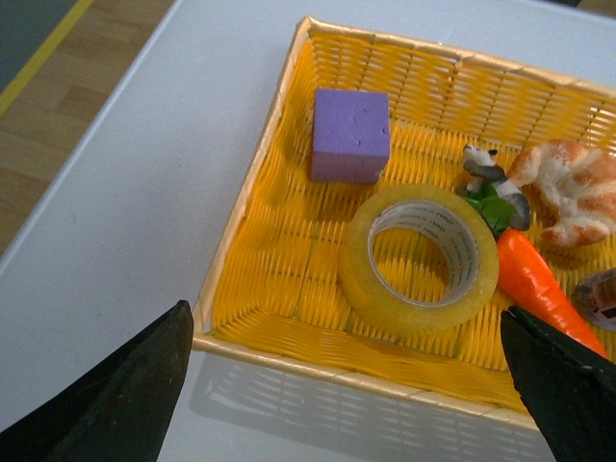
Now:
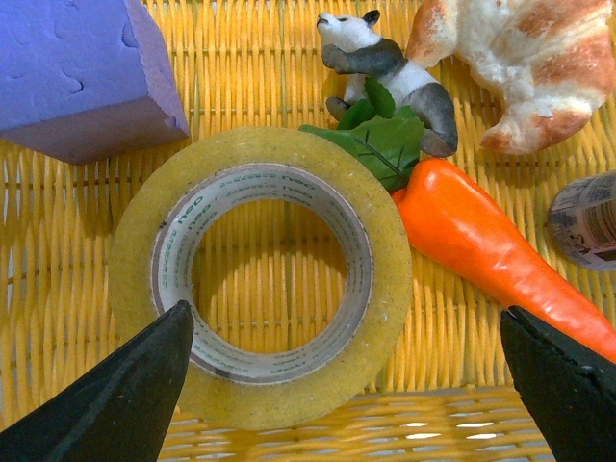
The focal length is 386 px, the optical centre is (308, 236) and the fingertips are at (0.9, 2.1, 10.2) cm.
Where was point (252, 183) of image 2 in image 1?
[417, 213]
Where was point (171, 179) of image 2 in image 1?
[387, 196]
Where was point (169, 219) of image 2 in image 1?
[382, 214]
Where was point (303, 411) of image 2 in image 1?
[432, 323]
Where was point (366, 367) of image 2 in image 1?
[467, 312]
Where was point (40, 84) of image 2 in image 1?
[341, 138]
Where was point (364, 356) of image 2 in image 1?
[467, 306]
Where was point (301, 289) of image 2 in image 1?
[419, 283]
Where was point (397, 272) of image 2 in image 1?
[491, 273]
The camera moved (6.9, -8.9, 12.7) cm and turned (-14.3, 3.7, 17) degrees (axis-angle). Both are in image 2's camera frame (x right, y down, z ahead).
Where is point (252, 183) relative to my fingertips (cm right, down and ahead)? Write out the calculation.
Same point in image 1: (417, 213)
Lens distortion: small
Corrected for the turn = (417, 213) rotated by (14.3, -3.7, -17) degrees = (370, 86)
Parallax in x = 370 - 252 = 118 px
Pixels from centre = 370 - 308 = 62 px
Depth = (focal length * move right - pixels from centre * move ahead) / parallax = (386 * 6.9 - 62 * 12.7) / 118 = (2663.4 - 787.4) / 118 = 1876 / 118 = 15.9 cm
Right of the camera = (x - centre x) * depth / focal length = (252 - 308) * 15.9 / 386 = -2.3 cm
Down from the camera = (y - centre y) * depth / focal length = (183 - 236) * 15.9 / 386 = -2.2 cm
Offset = (right, down, depth) - fingertips = (-2.3, -2.2, 15.9) - (0.9, 2.1, 10.2) = (-3.2, -4.3, 5.7) cm
Between the fingers? no
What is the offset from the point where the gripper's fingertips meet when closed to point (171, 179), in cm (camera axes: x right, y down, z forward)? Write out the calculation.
Same point in image 1: (387, 196)
Lens distortion: small
Corrected for the turn = (387, 196) rotated by (14.3, -3.7, -17) degrees = (335, 77)
Parallax in x = 335 - 171 = 164 px
Pixels from centre = 335 - 308 = 27 px
Depth = (focal length * move right - pixels from centre * move ahead) / parallax = (386 * 6.9 - 27 * 12.7) / 164 = (2663.4 - 342.9) / 164 = 2320.5 / 164 = 14.1 cm
Right of the camera = (x - centre x) * depth / focal length = (171 - 308) * 14.1 / 386 = -5.0 cm
Down from the camera = (y - centre y) * depth / focal length = (179 - 236) * 14.1 / 386 = -2.1 cm
Offset = (right, down, depth) - fingertips = (-5.0, -2.1, 14.1) - (0.9, 2.1, 10.2) = (-5.9, -4.2, 3.9) cm
Between the fingers? no
